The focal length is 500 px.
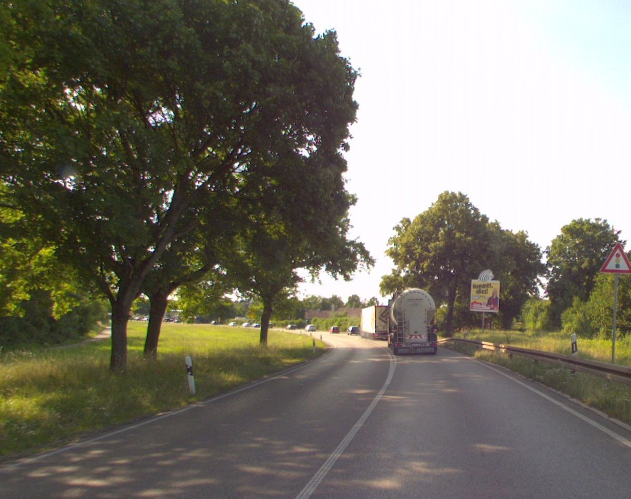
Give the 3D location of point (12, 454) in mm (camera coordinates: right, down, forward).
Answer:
(-4070, 2876, 7899)

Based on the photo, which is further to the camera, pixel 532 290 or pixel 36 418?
pixel 532 290

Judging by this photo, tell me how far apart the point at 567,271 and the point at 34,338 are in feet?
196

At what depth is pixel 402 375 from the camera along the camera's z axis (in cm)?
1555

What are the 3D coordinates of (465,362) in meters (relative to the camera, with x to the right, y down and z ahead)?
(6.40, 4.71, 20.21)

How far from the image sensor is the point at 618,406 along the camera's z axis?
696 cm

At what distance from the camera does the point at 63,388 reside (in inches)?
521

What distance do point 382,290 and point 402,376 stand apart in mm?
35626

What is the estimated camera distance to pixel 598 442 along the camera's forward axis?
5487 mm

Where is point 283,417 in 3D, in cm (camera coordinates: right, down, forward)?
(-53, 293, 891)

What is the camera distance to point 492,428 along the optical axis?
6697mm

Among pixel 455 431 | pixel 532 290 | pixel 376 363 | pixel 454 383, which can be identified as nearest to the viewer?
pixel 455 431

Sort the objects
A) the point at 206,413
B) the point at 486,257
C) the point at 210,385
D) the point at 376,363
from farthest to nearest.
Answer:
the point at 486,257 > the point at 376,363 > the point at 210,385 > the point at 206,413

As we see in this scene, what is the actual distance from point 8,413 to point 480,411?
334 inches

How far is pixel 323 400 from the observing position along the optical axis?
10862 millimetres

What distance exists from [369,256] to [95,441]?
35574mm

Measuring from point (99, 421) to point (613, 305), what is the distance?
100.0 ft

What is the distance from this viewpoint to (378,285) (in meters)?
50.4

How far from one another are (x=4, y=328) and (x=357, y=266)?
28.2 metres

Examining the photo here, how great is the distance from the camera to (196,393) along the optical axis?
44.3 ft

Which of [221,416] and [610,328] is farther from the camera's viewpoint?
[610,328]

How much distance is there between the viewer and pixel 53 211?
1899 centimetres

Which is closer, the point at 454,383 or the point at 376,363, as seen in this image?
the point at 454,383
